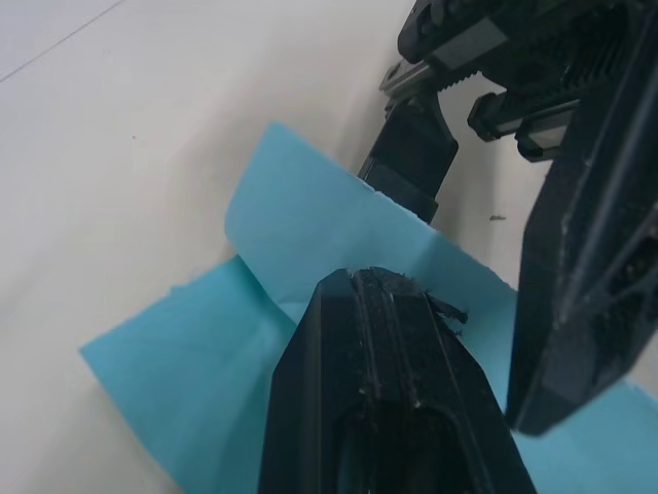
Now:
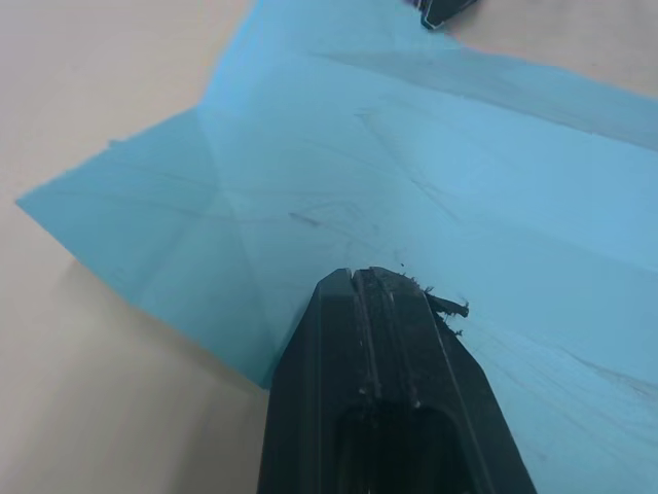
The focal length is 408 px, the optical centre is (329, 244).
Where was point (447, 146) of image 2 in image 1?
hidden
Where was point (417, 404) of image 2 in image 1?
on the gripper
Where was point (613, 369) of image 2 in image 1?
out of view
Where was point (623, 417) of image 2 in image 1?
out of view
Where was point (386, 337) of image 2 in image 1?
on the gripper
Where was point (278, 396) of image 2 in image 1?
on the gripper
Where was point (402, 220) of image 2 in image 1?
hidden
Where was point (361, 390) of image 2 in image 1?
on the gripper
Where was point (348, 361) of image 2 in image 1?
on the gripper
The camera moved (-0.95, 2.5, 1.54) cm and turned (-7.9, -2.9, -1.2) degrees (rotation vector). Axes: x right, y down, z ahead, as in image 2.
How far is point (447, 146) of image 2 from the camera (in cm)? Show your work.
Match in image 1: hidden, so can't triangulate
Estimated depth ≈ 11.9 cm
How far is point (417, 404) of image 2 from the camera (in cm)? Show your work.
Match in image 1: it moves with the camera, so can't triangulate
Estimated depth ≈ 5.6 cm
